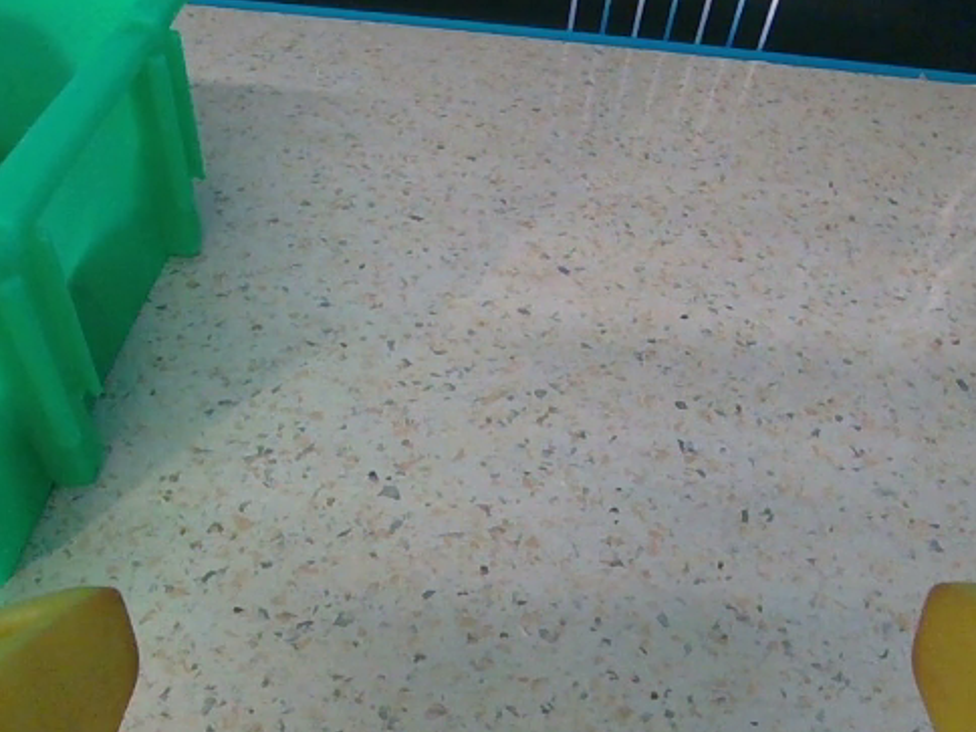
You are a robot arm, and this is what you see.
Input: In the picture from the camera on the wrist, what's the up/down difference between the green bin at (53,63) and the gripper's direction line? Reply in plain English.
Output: That's 4.1 cm up, gripper frame.
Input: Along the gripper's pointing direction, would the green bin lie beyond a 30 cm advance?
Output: no
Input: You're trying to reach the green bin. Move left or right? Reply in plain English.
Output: Hmm, left.
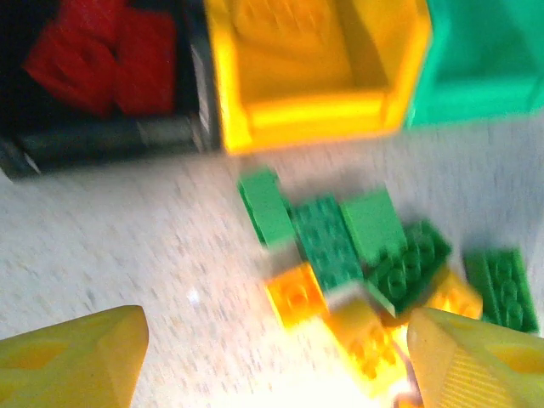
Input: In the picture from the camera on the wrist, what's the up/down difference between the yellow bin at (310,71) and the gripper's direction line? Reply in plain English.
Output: That's 4.8 cm up, gripper frame.
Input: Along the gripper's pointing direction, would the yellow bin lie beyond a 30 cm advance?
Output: no
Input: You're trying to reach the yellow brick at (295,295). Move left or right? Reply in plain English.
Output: Hmm, right.
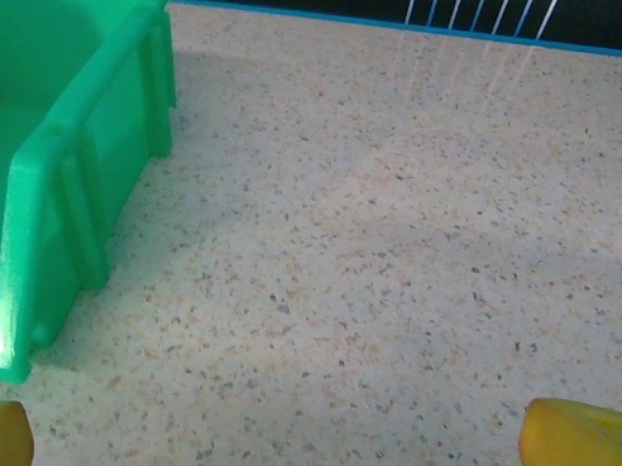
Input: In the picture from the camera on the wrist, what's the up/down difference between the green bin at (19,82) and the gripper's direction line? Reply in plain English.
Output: That's 3.2 cm up, gripper frame.
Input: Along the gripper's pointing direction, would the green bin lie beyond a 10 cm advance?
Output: yes
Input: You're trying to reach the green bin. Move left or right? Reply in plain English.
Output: Hmm, left.
